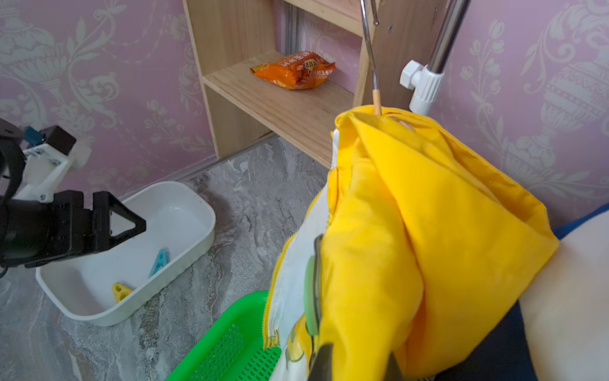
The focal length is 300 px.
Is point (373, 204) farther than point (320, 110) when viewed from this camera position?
No

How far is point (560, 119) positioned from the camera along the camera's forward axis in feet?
1.320

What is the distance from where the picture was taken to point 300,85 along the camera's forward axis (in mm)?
605

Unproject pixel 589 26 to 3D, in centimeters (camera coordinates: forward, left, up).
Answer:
(33.8, -36.8, 19.8)

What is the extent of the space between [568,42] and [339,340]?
1.652ft

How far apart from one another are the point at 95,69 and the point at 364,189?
0.637 metres

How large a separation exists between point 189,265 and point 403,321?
582 millimetres

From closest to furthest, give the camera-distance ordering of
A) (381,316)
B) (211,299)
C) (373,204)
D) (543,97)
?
(381,316)
(373,204)
(543,97)
(211,299)

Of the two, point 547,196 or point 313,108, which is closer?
point 547,196

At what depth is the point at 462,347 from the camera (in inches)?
4.42

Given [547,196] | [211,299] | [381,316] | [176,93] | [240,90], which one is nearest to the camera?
[381,316]

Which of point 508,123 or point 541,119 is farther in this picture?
point 508,123

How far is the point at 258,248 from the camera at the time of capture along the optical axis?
64.7 cm

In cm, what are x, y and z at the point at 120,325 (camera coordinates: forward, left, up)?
(54.7, 29.2, -20.5)

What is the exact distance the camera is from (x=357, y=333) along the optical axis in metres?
0.075

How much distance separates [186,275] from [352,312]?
1.916ft

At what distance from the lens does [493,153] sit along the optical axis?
0.506 meters

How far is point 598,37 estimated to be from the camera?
33.5cm

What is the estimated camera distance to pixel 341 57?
704 mm

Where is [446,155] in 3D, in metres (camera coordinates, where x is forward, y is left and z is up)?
(0.118, -0.059, 0.013)

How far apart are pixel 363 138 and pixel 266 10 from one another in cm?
67.2

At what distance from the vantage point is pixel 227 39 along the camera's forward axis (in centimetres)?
66.1

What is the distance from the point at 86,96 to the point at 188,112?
189mm
